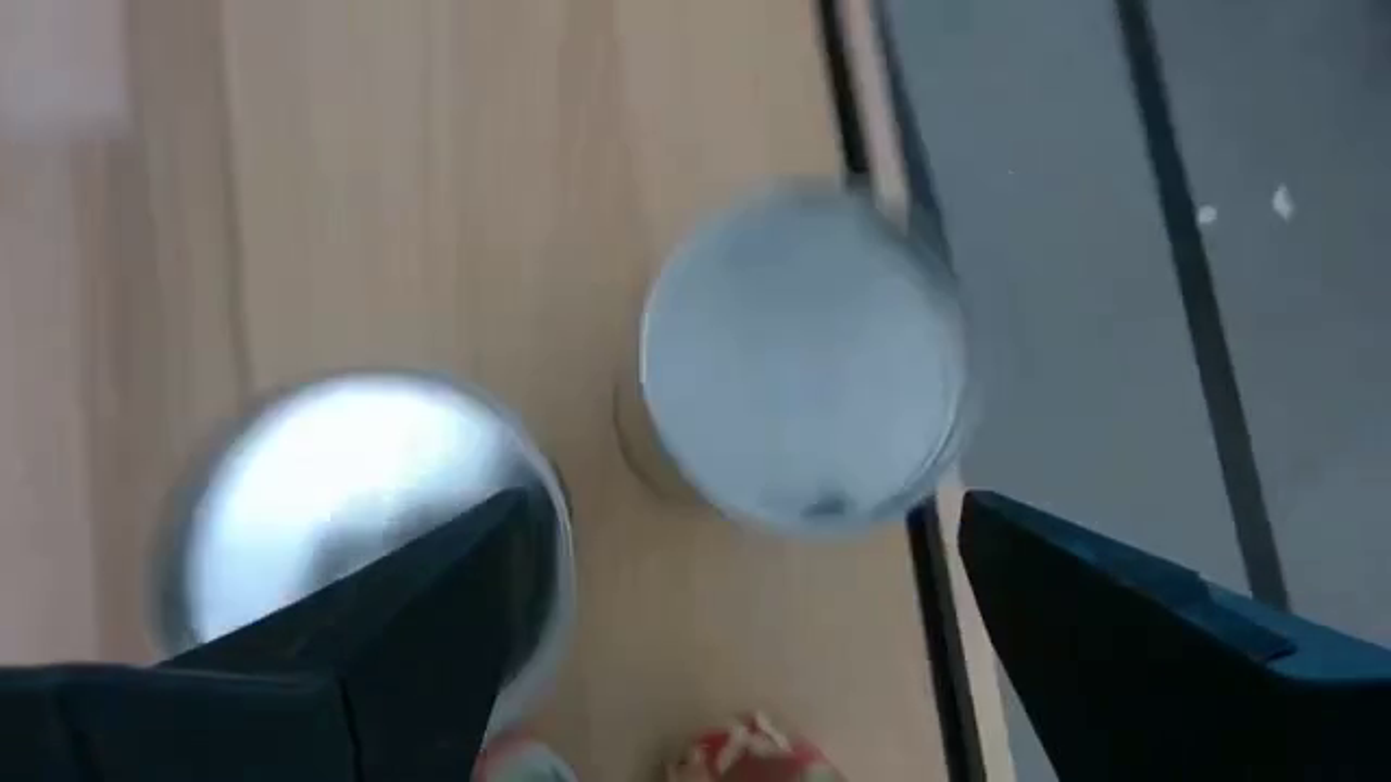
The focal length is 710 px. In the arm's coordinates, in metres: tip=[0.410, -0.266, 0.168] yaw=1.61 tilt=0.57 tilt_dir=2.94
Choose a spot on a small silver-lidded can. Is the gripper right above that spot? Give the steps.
Small silver-lidded can: at (794, 400)
Where the gripper would land: (725, 519)
Offset right in the image: about 0.014 m
Offset up in the image: about 0.023 m
Image right, in the arm's axes = (cos(yaw), sin(yaw)) = (cos(1.61), sin(1.61)) = (-0.039, 0.999)
Image up, in the arm's axes = (-sin(yaw), cos(yaw)) = (-0.999, -0.039)
Move = offset right * image right + offset up * image up = 0.014 * (-0.039, 0.999) + 0.023 * (-0.999, -0.039) = (-0.024, 0.013) m
New position = tip + move = (0.410, -0.266) + (-0.024, 0.013) = (0.386, -0.253) m
Length of the move = sqrt((-0.024)^2 + 0.013^2) = 0.027 m
Lined up (within 0.02 m)? 0.027 >= 0.02, so no
